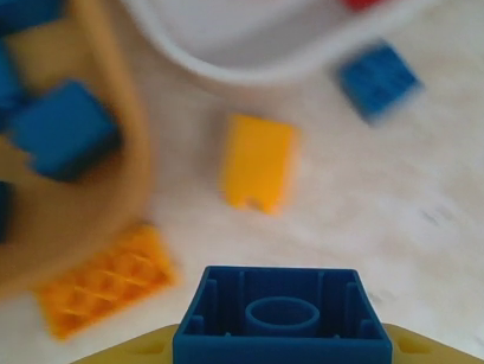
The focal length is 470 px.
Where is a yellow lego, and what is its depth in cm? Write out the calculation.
Location: (257, 163)
Endpoints: (224, 158), (290, 171)
Size in pixels = √((290 - 224)² + (171 - 158)²) = 67 px
Real size ≈ 3.2 cm
Distance from the camera = focal length · real size / size in pixels = 470 · 3.2 / 67 = 22.4 cm
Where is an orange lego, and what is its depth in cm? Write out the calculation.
Location: (105, 281)
Endpoints: (41, 313), (167, 248)
Size in pixels = √((167 - 41)² + (313 - 248)²) = 142 px
Real size ≈ 6.6 cm
Distance from the camera = focal length · real size / size in pixels = 470 · 6.6 / 142 = 21.8 cm
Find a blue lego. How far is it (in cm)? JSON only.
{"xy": [283, 349], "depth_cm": 6.5}
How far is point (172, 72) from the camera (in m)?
0.262
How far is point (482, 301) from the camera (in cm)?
24.8
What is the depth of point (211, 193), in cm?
25.3
